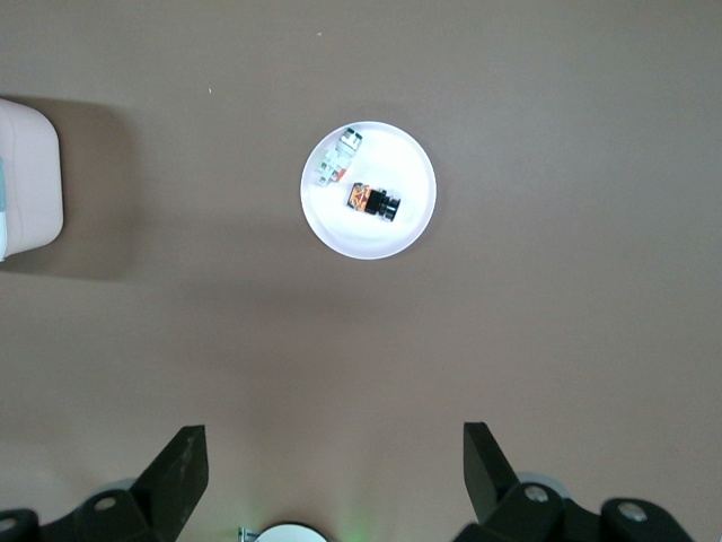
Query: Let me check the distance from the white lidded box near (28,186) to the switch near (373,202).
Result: roughly 0.444 m
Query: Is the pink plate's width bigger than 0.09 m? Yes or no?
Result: yes
